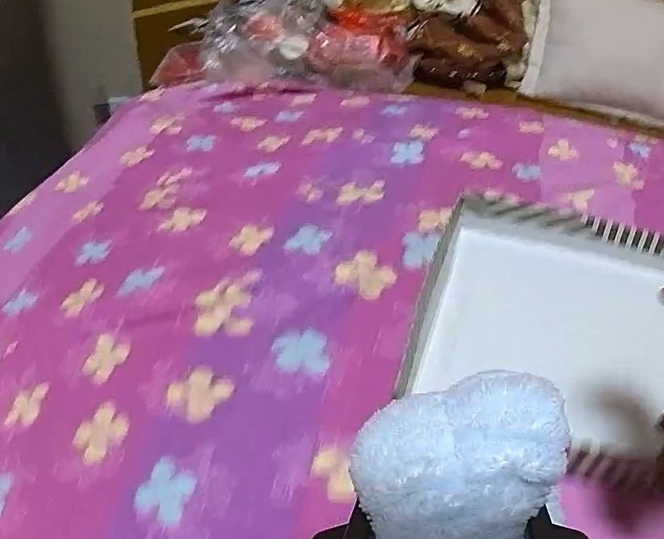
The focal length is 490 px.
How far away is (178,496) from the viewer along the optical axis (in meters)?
0.244

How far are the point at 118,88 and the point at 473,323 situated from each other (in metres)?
1.466

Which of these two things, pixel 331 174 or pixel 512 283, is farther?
pixel 331 174

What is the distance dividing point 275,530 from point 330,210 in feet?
0.985

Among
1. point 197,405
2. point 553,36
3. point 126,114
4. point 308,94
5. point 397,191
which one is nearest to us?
point 197,405

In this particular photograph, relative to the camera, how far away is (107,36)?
126.3 cm

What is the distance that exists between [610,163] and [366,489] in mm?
570

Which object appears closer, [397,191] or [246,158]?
[397,191]

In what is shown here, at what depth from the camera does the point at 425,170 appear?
514mm

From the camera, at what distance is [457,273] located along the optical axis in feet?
1.196

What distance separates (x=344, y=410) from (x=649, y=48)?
939 mm

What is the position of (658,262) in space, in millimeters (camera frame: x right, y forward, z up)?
(274, 353, 16)

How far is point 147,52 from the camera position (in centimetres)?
124.2

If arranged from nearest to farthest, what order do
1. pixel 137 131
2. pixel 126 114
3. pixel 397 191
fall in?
pixel 397 191
pixel 137 131
pixel 126 114

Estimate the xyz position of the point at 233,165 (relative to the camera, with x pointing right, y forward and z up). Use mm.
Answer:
(-116, 547, 120)

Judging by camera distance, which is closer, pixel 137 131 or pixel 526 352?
pixel 526 352

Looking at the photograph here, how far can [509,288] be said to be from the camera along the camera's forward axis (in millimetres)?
349

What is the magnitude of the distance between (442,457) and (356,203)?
1.274 feet

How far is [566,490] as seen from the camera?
0.723ft

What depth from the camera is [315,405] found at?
0.933ft

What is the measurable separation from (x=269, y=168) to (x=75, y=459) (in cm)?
35.7

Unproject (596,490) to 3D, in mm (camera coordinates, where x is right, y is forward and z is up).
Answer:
(142, 217, -118)

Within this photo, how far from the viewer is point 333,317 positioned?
341 millimetres
